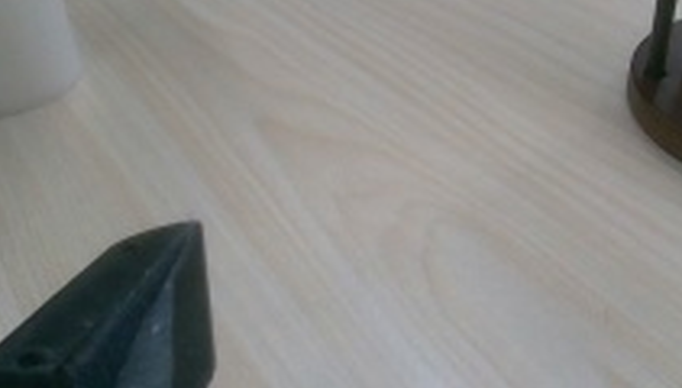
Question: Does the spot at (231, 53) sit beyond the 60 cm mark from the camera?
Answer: no

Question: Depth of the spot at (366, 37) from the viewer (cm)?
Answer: Roughly 30.7 cm.

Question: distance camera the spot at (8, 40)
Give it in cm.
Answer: Approximately 27.1 cm.

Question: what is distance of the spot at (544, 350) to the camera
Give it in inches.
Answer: I'd say 6.9 in.

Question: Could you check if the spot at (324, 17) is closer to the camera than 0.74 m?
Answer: yes

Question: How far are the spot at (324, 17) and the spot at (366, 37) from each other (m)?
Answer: About 0.028 m, straight-line.

